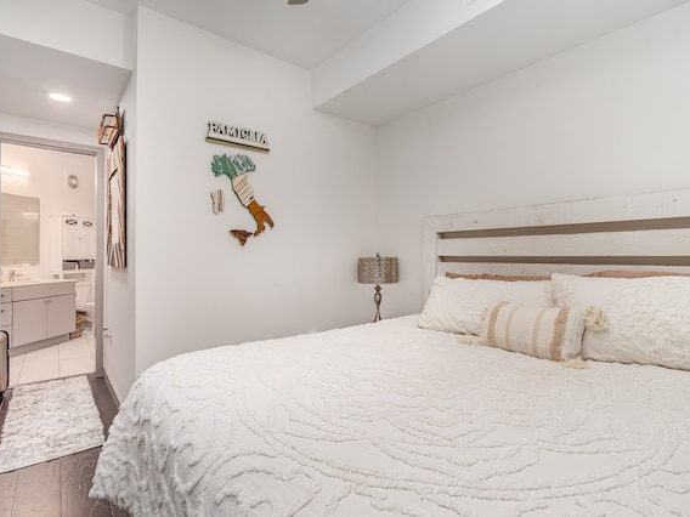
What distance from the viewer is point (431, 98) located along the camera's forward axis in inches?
109

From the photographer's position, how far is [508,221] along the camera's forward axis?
7.69ft

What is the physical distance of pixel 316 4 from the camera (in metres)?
2.13

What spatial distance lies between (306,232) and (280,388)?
1857 mm

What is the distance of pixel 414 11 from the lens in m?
2.09

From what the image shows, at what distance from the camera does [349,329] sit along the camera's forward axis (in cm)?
212

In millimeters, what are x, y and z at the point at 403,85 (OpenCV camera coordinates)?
(414, -1214, 2540)

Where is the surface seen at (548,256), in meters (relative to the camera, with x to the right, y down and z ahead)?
(1.23, -0.01, 2.19)

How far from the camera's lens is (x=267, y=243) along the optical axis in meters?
2.67

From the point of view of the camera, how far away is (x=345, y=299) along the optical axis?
3.21 m

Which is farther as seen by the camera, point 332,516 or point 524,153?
point 524,153

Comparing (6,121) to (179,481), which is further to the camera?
(6,121)

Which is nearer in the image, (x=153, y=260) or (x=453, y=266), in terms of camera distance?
(x=153, y=260)

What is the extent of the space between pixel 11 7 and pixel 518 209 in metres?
3.07

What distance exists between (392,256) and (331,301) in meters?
0.68

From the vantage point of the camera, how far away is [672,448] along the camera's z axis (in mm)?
822

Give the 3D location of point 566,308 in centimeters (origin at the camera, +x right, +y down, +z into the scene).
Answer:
(99, 23, 162)

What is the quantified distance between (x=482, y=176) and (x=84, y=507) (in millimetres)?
2928

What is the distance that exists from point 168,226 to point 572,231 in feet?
7.98

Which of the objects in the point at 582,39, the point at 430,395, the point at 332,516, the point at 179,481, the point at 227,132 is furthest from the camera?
the point at 227,132

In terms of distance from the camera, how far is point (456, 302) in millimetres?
2108

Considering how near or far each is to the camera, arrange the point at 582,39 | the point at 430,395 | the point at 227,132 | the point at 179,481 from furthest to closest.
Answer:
1. the point at 227,132
2. the point at 582,39
3. the point at 430,395
4. the point at 179,481

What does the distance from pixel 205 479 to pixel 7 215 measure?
5.81m
